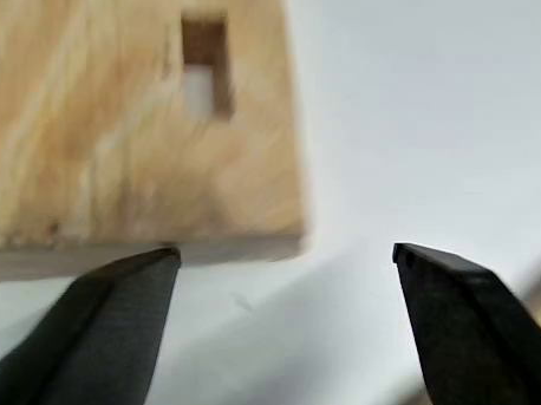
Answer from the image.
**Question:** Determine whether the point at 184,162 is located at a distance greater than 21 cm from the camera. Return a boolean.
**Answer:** false

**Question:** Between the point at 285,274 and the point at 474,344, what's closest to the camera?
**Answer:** point at 474,344

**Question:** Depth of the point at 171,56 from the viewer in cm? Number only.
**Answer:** 11.6

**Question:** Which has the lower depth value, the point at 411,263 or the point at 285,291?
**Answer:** point at 411,263

